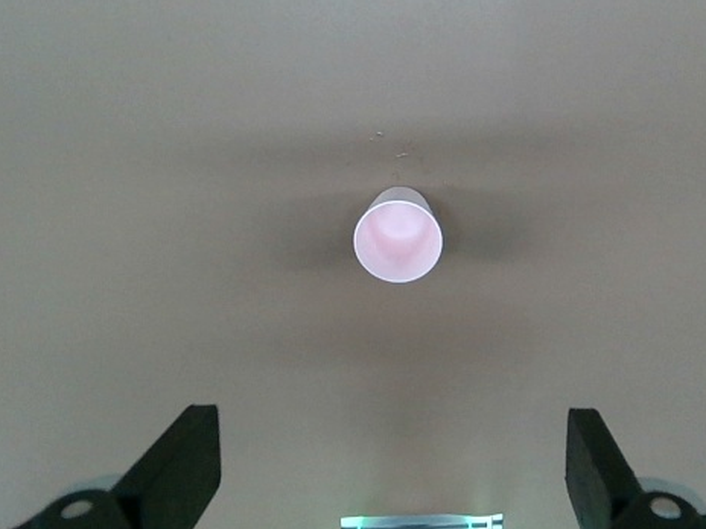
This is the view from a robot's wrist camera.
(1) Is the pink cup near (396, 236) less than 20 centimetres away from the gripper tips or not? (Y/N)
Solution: N
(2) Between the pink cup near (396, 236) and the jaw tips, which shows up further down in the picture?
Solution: the jaw tips
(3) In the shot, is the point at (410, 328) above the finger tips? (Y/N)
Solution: Y
